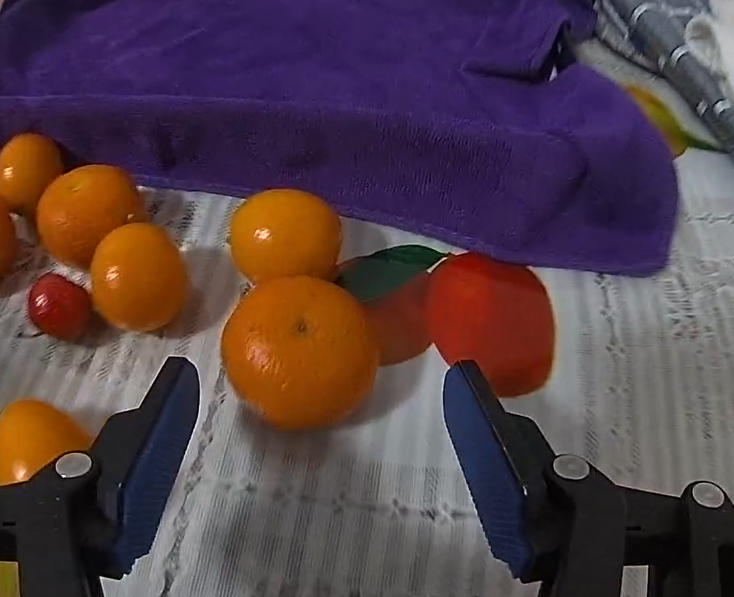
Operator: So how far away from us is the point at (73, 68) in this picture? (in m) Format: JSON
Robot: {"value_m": 0.225}
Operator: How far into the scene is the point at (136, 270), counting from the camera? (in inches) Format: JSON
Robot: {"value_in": 5.2}
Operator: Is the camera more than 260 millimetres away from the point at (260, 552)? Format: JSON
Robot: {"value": false}
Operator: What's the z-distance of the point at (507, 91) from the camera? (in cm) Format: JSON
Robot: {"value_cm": 20.9}
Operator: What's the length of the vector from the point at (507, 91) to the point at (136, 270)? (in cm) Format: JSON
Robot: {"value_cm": 17.6}
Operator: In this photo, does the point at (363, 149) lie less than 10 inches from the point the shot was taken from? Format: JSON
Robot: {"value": true}
